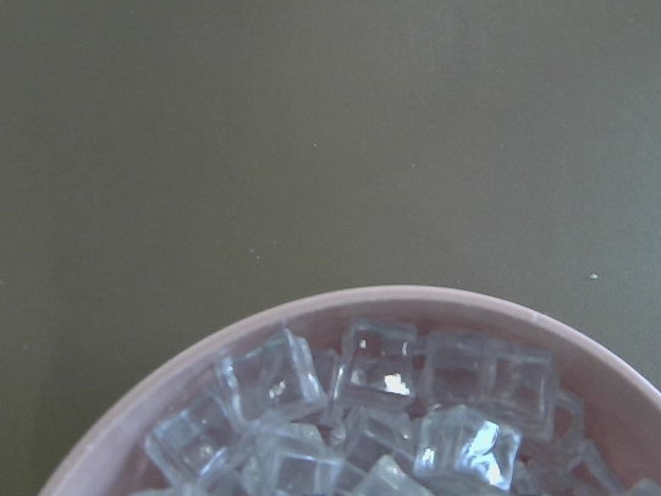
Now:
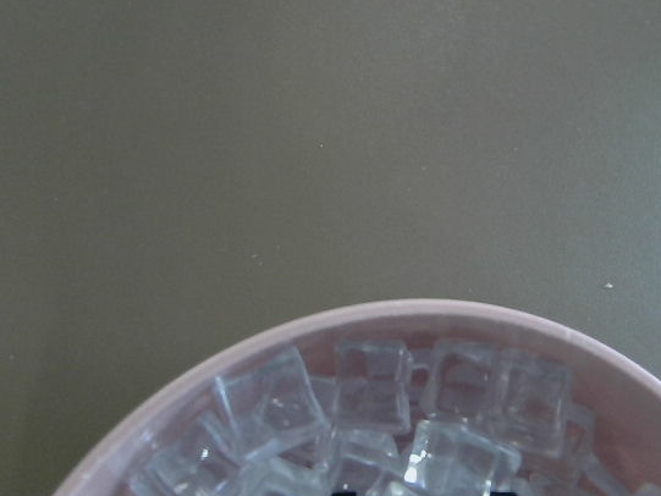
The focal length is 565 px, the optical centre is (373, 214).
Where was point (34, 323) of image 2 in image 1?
[45, 314]
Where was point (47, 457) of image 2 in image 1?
[58, 440]
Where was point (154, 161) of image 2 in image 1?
[156, 162]
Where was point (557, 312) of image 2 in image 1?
[543, 302]
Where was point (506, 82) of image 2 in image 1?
[492, 81]
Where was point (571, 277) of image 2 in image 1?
[556, 269]
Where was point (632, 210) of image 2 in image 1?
[616, 203]
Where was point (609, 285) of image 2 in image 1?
[594, 275]
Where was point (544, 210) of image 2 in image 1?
[530, 204]
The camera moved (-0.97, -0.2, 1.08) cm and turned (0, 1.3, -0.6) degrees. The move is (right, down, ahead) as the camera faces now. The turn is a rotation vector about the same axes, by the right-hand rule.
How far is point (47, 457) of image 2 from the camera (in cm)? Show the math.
Same point in image 1: (58, 440)
Lens distortion: small
Without the rotation = (58, 440) rotated by (0, -1.3, 0.6) degrees = (39, 440)
Shift in y = 440 − 457 = -17 px
Pixels from centre = 440 − 214 = 226 px
Depth = (focal length × move down − pixels from centre × move ahead) / shift = (565 × (-0.2) − 226 × 1.08) / (-17) = (-113 − 244.08) / (-17) = -357.08 / (-17) = 21.0 cm
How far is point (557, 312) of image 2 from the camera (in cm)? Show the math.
Same point in image 1: (543, 302)
Lens distortion: small
Without the rotation = (543, 302) rotated by (0, -1.3, 0.6) degrees = (528, 303)
Shift in x = 528 − 557 = -29 px
Pixels from centre = 528 − 373 = 155 px
Depth = (focal length × move right − pixels from centre × move ahead) / shift = (565 × (-0.97) − 155 × 1.08) / (-29) = (-548.05 − 167.4) / (-29) = -715.45 / (-29) = 24.7 cm
